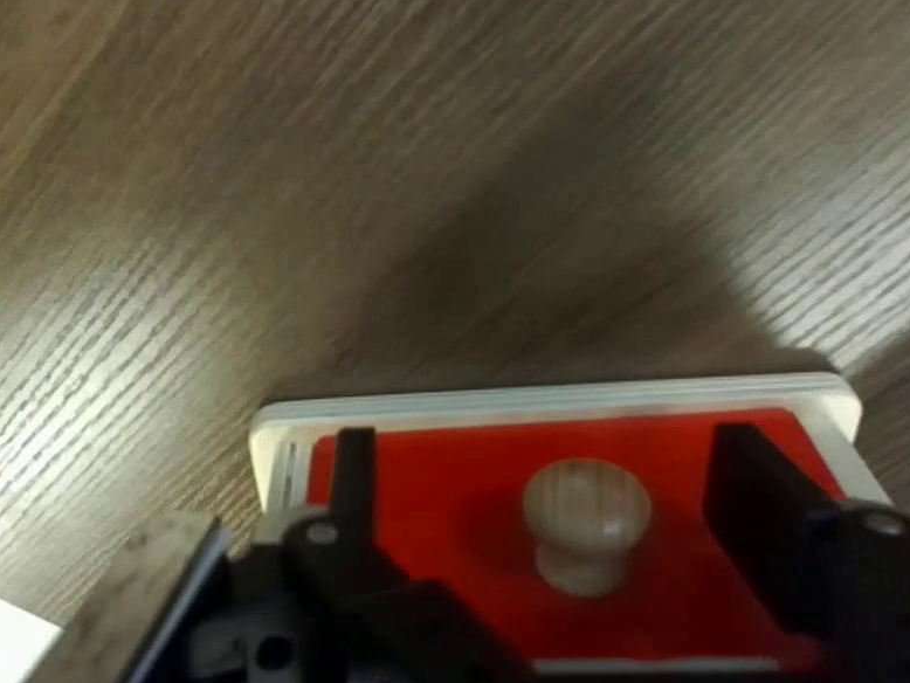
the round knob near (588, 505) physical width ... 24 mm
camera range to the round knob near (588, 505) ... 174 mm
